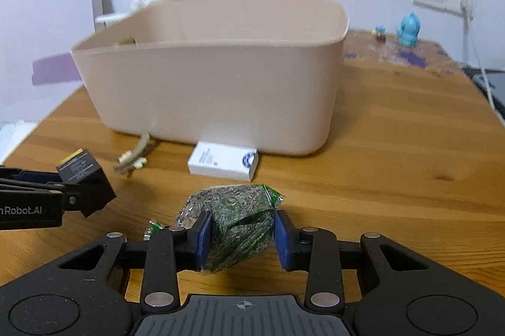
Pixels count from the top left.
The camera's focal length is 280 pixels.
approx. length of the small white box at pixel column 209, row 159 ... 2.5 inches
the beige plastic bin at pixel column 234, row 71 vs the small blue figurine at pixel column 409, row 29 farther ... the small blue figurine
